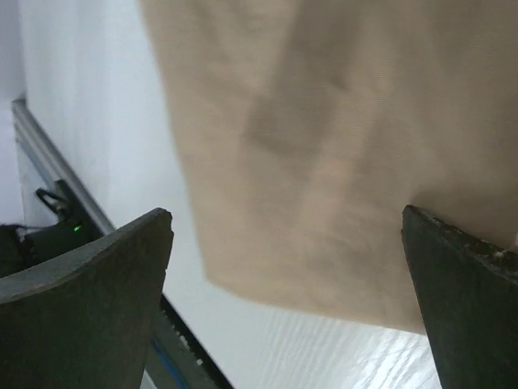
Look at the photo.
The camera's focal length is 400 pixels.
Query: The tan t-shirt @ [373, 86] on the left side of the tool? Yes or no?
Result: No
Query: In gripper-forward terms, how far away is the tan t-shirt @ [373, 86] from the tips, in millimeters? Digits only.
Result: 37
